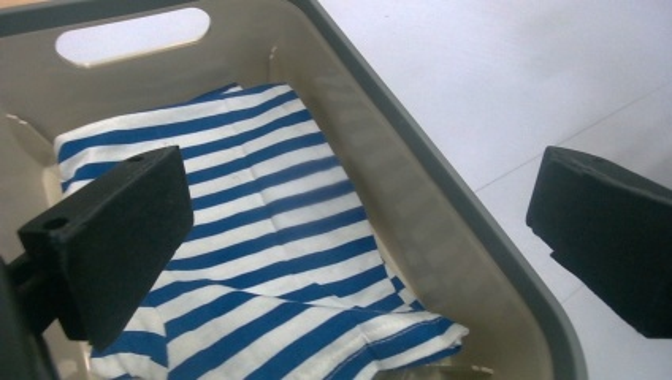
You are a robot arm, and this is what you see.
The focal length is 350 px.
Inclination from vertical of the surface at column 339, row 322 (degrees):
80
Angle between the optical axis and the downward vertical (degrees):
29
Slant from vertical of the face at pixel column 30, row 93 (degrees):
7
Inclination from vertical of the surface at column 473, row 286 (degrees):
5
